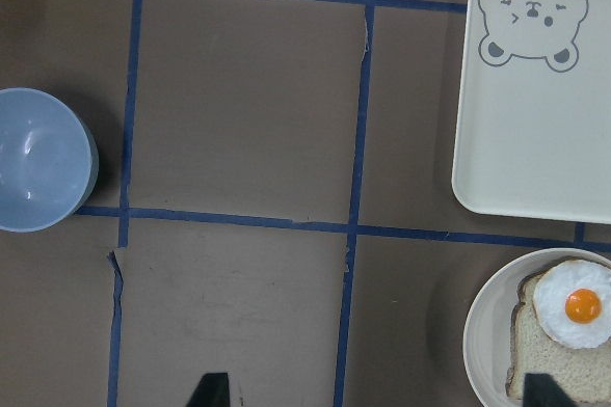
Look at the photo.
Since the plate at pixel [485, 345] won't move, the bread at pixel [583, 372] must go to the left in the image to meet it.
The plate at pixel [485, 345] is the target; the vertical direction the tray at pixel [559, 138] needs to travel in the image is down.
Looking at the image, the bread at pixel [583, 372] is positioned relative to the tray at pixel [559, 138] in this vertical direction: down.
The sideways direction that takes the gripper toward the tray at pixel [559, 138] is right.
